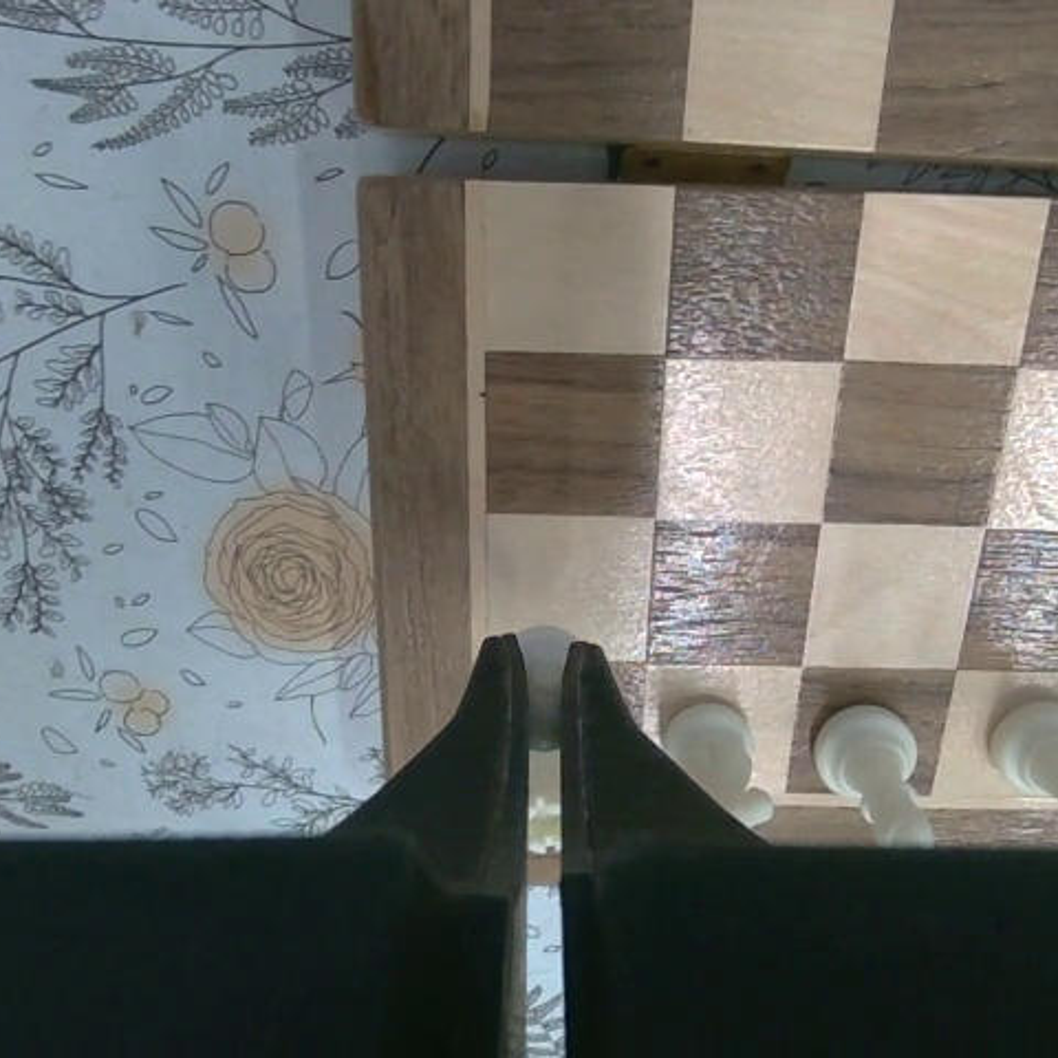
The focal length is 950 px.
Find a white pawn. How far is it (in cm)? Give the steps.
Position in the image: (858, 750)
Edges: (830, 787), (910, 772)
Size in the image = √((910 − 830)² + (787 − 772)²) = 81 px
True size ≈ 1.5 cm
Distance = focal length × true size ÷ size in the image = 950 × 1.5 ÷ 81 = 17.6 cm
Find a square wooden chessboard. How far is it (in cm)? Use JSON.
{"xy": [834, 441], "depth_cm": 16.8}
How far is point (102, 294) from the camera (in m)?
0.184
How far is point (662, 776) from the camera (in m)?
0.090
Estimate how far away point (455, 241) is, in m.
0.155
